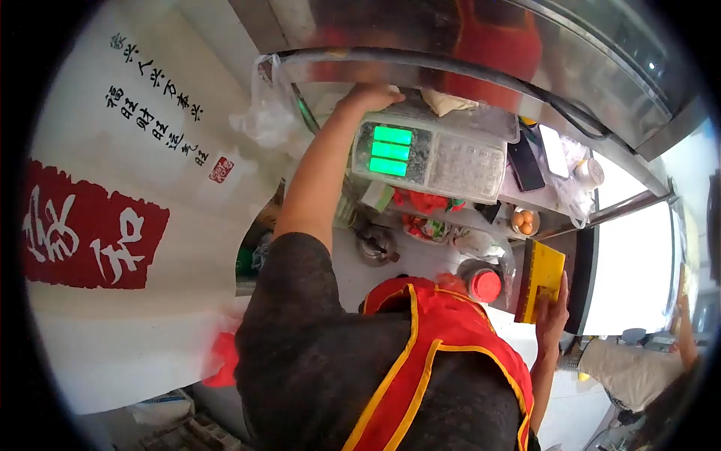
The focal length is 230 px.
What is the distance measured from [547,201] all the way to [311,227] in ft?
1.740

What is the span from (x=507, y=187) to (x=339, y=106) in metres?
0.400

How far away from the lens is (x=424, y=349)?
0.657 feet

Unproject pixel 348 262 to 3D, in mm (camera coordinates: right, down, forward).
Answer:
(-149, 190, 1294)

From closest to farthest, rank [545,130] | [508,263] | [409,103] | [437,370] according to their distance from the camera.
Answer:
[437,370] < [409,103] < [545,130] < [508,263]

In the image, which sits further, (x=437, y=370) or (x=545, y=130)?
(x=545, y=130)

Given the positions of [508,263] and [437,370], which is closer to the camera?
[437,370]

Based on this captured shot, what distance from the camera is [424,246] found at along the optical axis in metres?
1.247

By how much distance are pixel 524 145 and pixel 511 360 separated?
0.488 m

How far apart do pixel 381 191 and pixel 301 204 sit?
51.3cm

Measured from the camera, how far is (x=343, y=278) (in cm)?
134.1

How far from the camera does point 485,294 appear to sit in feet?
3.235

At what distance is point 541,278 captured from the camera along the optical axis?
0.391 metres

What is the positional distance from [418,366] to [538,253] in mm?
400

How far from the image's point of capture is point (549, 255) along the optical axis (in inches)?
14.74

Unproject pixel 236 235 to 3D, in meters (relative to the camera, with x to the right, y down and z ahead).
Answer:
(-0.538, 0.028, 0.784)

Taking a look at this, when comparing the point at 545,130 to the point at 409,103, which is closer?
the point at 409,103

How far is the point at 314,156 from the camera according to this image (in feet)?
0.980

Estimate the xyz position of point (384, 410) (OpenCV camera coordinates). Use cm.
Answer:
(0.8, 14.0, 13.7)

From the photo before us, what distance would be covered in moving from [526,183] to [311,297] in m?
0.509

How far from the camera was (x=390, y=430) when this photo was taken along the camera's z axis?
0.388ft

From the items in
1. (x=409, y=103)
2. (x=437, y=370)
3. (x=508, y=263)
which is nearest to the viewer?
(x=437, y=370)

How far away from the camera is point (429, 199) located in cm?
80.5
